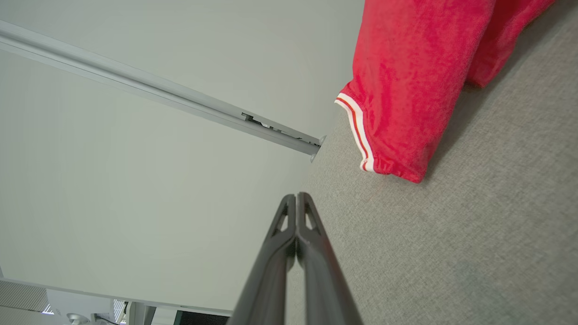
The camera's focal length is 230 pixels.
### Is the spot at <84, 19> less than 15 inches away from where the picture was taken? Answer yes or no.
No

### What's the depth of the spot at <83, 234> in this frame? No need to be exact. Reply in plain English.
Depth: 32 inches.

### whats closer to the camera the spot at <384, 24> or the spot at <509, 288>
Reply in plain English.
the spot at <509, 288>

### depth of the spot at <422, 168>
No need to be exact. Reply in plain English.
I'd say 7 inches.

